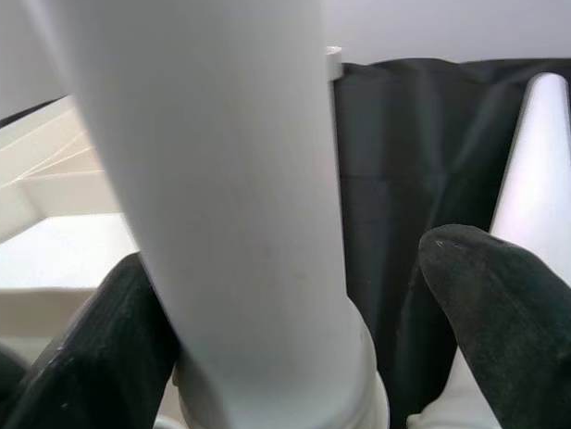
From the lens, the point at x=460, y=332 is about 7.9 centimeters away.
The direct distance between the point at x=340, y=281 and the point at x=270, y=412 works out to 3.0 centimeters.
The point at x=273, y=300 lies at roughly 6.5 centimeters from the camera.
The depth of the point at x=199, y=308 is 6.5 centimeters.
Along the camera's viewing axis, the point at x=236, y=303 is 6.3 centimeters out.
